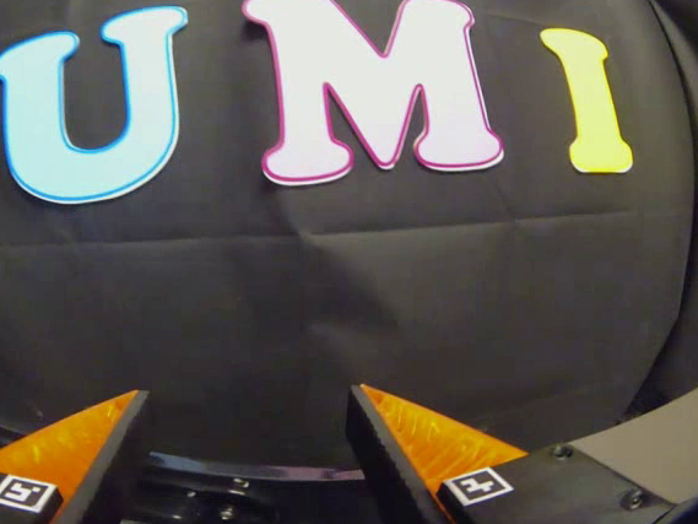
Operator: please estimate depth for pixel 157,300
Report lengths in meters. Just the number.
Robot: 0.493
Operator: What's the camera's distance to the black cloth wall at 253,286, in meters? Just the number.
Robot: 0.517
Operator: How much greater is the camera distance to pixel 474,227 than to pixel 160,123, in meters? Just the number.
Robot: 0.118
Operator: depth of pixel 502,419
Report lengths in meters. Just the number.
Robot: 0.641
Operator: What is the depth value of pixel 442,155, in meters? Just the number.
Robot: 0.535
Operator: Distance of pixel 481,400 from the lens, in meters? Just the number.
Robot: 0.622
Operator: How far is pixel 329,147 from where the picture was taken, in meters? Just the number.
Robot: 0.500
